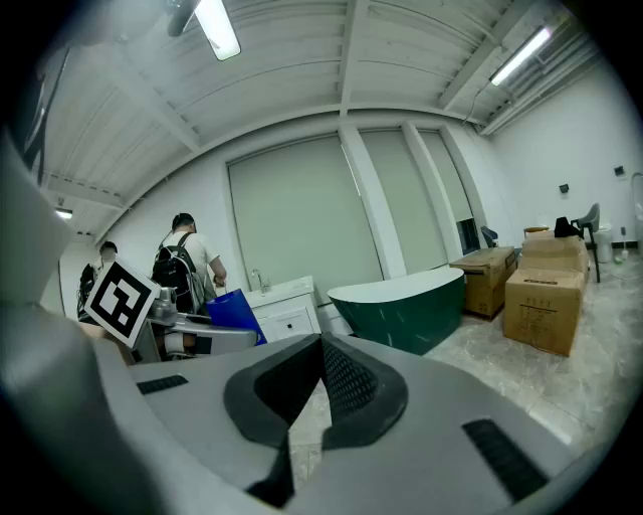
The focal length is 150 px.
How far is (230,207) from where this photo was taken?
1.595 meters

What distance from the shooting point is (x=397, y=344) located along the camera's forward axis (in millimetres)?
877

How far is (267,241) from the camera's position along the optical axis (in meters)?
1.648

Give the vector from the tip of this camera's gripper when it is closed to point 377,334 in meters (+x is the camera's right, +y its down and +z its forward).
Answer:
(0.365, 0.451, 0.795)

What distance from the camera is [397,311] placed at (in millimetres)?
829

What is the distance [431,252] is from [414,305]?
123.3 cm

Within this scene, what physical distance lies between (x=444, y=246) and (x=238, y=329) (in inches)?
91.67

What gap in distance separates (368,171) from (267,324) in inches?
70.93

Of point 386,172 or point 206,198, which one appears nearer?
point 206,198

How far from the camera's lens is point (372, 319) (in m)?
0.868

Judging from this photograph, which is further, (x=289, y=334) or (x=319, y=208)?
(x=319, y=208)

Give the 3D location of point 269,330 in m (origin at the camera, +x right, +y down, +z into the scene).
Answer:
(-0.386, 0.534, 1.018)

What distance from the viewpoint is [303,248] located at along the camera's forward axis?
1.656 meters

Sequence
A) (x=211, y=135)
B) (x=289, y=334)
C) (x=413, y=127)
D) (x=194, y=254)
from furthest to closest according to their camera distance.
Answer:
(x=413, y=127), (x=211, y=135), (x=289, y=334), (x=194, y=254)

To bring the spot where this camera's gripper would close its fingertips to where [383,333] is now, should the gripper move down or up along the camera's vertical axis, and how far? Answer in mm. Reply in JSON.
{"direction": "down", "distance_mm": 435}

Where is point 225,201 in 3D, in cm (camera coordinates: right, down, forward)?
(-110.5, -63.6, 150.4)

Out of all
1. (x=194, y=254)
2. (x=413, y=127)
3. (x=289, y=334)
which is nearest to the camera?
(x=194, y=254)

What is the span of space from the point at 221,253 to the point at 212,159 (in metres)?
1.246

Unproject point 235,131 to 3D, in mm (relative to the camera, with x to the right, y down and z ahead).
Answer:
(-1018, -1479, 1329)

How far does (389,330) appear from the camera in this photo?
2.821ft

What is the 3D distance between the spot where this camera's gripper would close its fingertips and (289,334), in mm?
1071

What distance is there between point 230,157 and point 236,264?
1.393 m

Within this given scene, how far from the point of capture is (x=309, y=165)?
1677mm

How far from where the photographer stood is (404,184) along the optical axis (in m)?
1.708

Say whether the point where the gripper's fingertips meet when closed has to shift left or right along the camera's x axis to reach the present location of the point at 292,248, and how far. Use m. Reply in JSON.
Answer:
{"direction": "left", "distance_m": 0.320}

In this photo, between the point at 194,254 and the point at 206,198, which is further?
the point at 206,198

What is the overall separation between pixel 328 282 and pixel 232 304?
4.967ft
